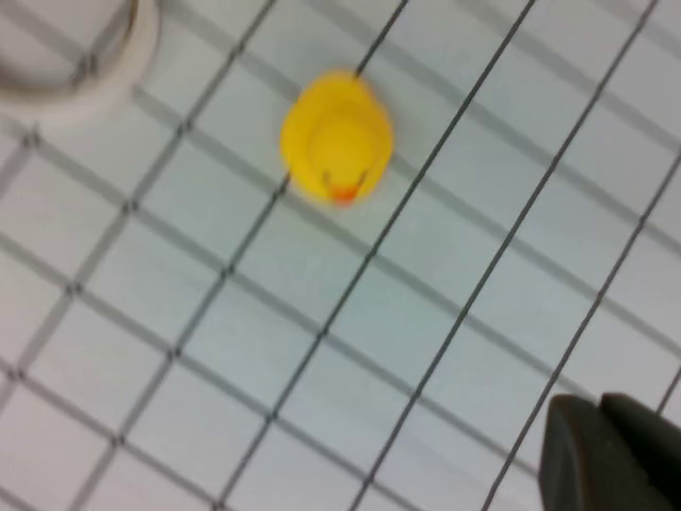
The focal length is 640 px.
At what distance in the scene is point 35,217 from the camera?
0.276 metres

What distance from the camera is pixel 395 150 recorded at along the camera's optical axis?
0.298 meters

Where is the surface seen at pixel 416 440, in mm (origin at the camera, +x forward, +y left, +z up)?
(284, -33, -82)

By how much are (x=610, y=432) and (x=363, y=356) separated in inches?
7.58

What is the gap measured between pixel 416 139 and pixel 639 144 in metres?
0.109

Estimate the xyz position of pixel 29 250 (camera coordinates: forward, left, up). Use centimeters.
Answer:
(27.4, 13.2, 0.2)

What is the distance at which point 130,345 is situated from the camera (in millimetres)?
275

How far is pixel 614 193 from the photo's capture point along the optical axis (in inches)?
12.17

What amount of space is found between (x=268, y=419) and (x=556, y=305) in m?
0.141

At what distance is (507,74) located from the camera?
12.14 inches

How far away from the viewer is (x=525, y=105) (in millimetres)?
308

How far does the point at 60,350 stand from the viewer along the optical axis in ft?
0.890

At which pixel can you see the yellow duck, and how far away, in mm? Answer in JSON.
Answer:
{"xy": [337, 138], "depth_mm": 255}

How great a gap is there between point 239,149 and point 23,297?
0.111 metres

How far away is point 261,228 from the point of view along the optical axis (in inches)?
11.30
